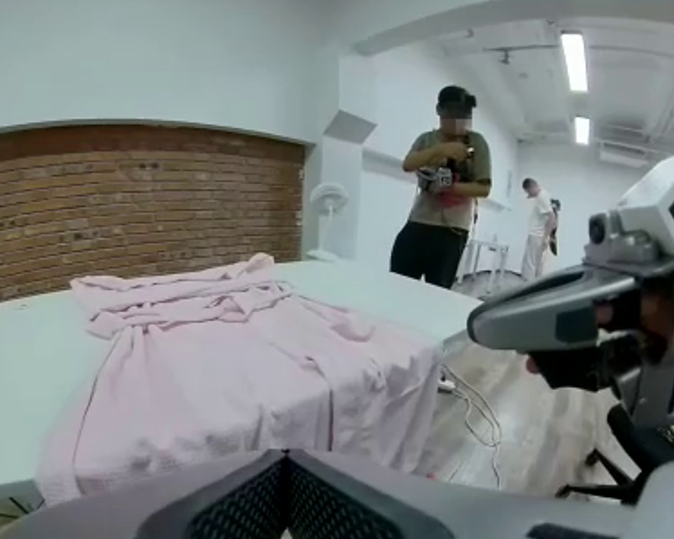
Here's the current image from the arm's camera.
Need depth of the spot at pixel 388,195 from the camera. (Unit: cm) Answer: 273 centimeters
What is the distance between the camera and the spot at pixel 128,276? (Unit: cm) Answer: 126 centimeters
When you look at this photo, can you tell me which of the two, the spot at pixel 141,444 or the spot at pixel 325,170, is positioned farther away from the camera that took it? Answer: the spot at pixel 325,170
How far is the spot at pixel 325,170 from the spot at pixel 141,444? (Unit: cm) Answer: 197 centimeters
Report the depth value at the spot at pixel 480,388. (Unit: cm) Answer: 156 centimeters
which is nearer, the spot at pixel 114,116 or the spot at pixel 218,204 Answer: the spot at pixel 114,116
